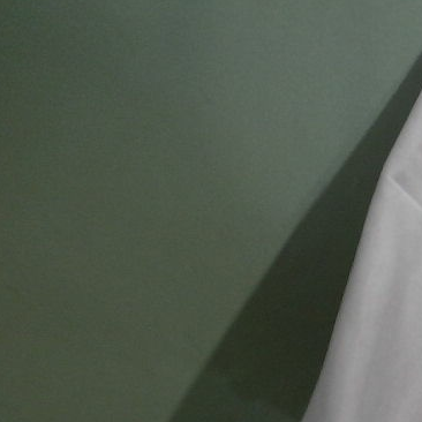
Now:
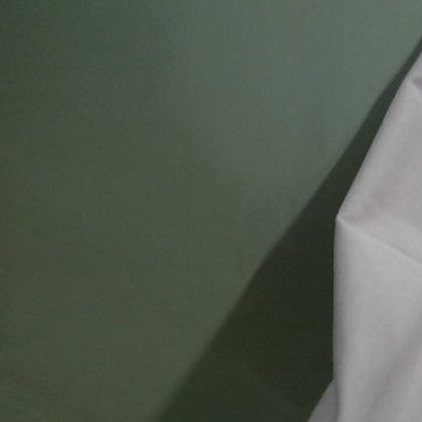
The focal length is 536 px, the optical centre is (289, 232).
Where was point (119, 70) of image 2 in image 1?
[108, 96]
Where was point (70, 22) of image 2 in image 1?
[57, 43]
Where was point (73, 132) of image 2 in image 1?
[56, 161]
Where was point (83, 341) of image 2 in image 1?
[61, 390]
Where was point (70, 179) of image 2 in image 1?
[52, 212]
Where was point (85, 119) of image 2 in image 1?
[70, 148]
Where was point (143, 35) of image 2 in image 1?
[135, 58]
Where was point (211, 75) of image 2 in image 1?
[207, 102]
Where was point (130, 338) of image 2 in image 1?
[113, 387]
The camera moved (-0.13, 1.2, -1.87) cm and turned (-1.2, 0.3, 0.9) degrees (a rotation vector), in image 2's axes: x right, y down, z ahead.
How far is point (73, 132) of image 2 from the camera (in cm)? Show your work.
In image 1: (56, 161)
Lens distortion: small
With the camera's turn undone = (56, 161) rotated by (1.2, -0.3, -0.9) degrees = (51, 153)
Parallax in x = 51 − 73 = -22 px
Pixels from centre = 51 − 289 = -238 px
Depth = (focal length × move right − pixels from centre × move ahead) / parallax = (536 × (-0.13) − (-238) × (-1.87)) / (-22) = (-69.68 − 445.06) / (-22) = -514.74 / (-22) = 23.4 cm
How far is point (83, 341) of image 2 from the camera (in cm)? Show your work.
In image 1: (61, 390)
Lens distortion: small
With the camera's turn undone = (61, 390) rotated by (1.2, -0.3, -0.9) degrees = (61, 382)
Parallax in y = 382 − 341 = 41 px
Pixels from centre = 382 − 232 = 150 px
Depth = (focal length × move down − pixels from centre × move ahead) / parallax = (536 × 1.2 − 150 × (-1.87)) / 41 = (643.2 − (-280.5)) / 41 = 923.7 / 41 = 22.5 cm
